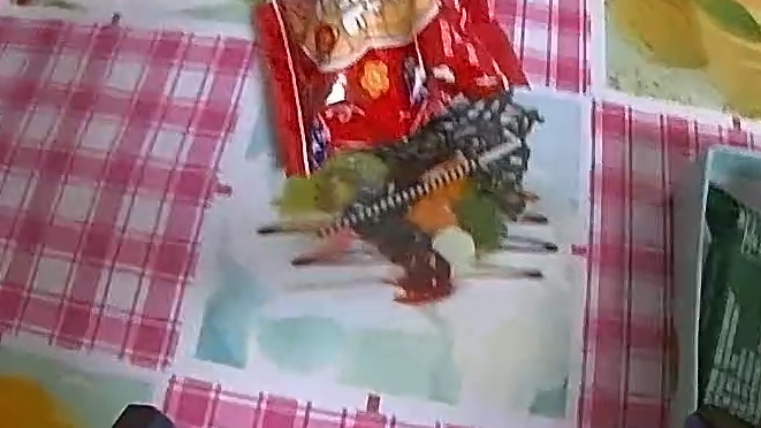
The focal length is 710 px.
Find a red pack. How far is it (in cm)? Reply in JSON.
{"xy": [396, 33], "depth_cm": 21.4}
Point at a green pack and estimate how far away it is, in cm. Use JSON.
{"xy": [760, 261], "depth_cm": 20.5}
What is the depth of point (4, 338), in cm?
19.8
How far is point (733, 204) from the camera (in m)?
0.216
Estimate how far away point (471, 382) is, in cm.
20.9
